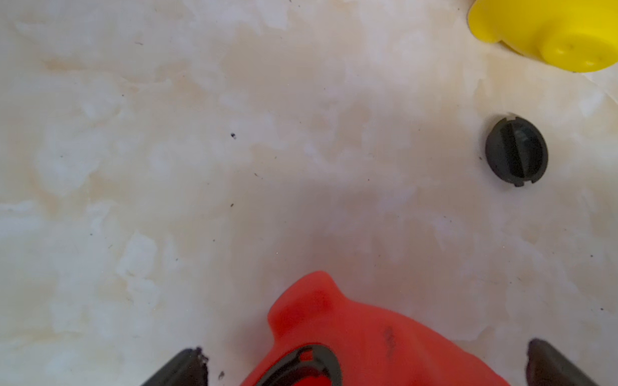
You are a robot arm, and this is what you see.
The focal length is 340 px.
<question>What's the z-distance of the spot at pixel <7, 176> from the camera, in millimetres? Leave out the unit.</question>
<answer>166</answer>
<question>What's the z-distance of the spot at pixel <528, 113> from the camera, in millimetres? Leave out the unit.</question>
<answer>184</answer>
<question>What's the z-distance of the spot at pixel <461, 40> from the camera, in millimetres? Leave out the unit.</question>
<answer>190</answer>
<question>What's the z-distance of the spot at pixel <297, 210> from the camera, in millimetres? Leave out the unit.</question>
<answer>169</answer>
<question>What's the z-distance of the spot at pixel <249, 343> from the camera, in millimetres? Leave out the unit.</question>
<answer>158</answer>
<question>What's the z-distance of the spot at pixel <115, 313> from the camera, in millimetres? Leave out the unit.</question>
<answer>158</answer>
